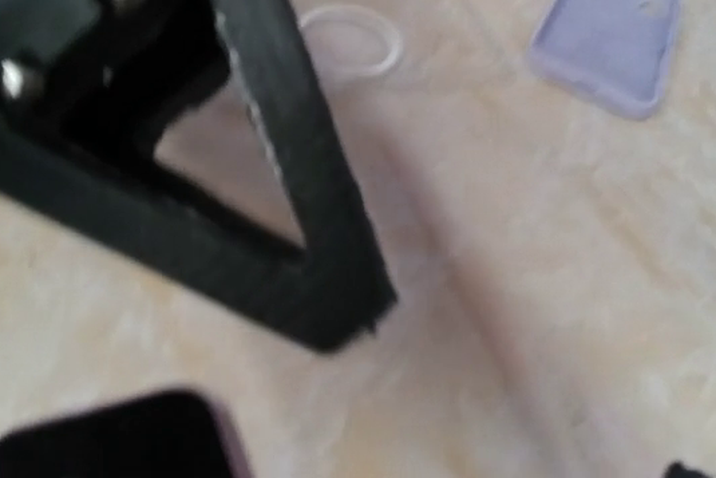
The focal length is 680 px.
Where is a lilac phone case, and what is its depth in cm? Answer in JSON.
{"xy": [604, 43], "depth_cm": 37.8}
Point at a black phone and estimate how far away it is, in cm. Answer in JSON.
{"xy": [166, 435], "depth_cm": 19.1}
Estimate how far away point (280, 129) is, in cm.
9.5
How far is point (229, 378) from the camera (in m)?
0.215
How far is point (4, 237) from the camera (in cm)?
23.2
